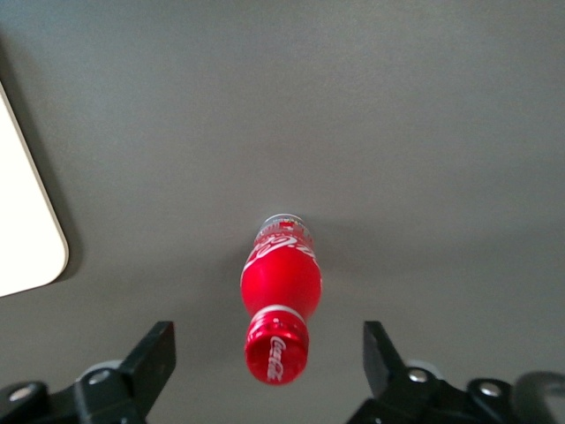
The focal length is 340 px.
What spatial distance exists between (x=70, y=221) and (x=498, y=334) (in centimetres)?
42.4

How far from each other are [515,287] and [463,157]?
13.8cm

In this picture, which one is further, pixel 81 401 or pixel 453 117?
pixel 453 117

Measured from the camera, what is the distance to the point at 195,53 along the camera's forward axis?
286 millimetres

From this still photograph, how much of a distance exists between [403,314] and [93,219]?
305 millimetres

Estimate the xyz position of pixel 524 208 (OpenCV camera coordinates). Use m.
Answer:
(0.222, -0.003, 0.313)

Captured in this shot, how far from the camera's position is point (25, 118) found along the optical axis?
293 mm

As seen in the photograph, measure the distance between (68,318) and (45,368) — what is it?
60 mm

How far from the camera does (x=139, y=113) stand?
0.29 m

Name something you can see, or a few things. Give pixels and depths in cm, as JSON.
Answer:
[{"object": "bottle", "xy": [281, 287], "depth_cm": 18.0}]

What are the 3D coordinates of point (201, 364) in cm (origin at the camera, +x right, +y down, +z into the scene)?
(-8.4, 15.0, 33.5)

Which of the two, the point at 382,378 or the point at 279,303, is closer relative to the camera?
the point at 382,378

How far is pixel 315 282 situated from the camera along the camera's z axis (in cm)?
19.9

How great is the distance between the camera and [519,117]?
299 mm

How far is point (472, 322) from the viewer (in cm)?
33.2

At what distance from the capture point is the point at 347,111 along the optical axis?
0.30 m

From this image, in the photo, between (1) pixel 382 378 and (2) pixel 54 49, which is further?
(2) pixel 54 49

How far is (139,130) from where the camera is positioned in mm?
296
